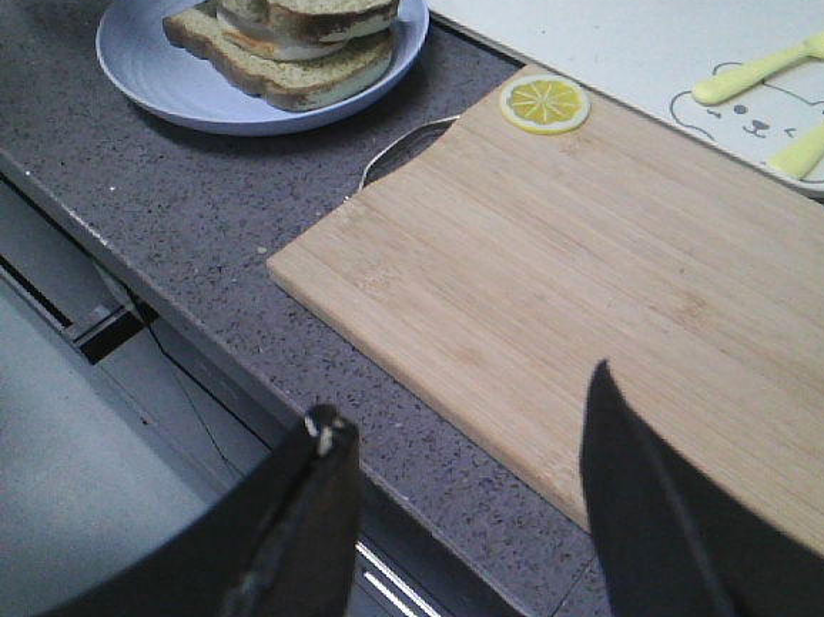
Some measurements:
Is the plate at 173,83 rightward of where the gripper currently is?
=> no
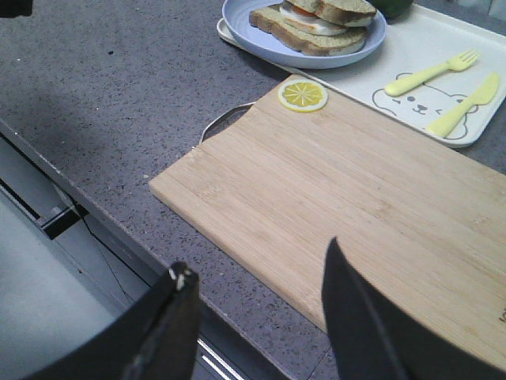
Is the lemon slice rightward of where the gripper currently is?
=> yes
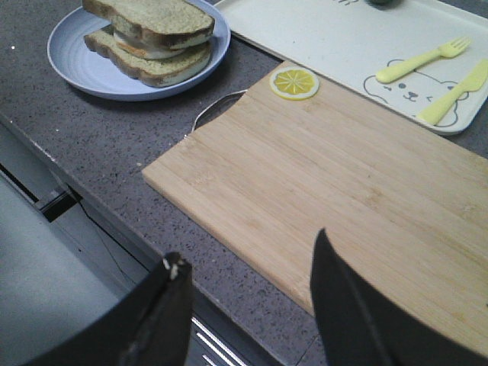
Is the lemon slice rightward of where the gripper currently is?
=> yes
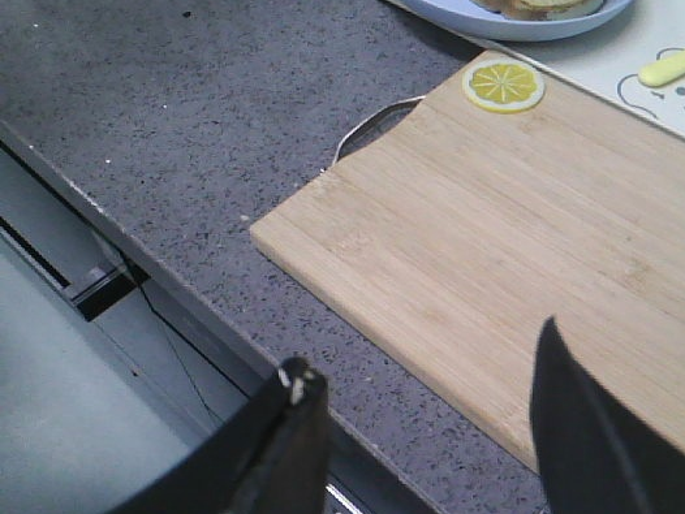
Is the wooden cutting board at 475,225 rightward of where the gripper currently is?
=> yes
